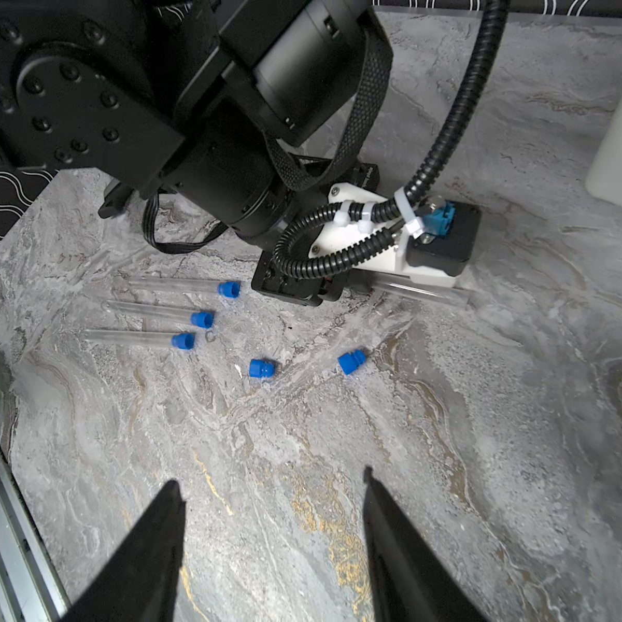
Operator: Along the image's horizontal, which way should someone push the test tube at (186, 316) to move it toward the blue stopper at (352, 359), left or right?
[A] right [B] left
Robot: A
Operator: Would a person facing the camera see the test tube to the left of the blue stopper?
[A] no [B] yes
Robot: A
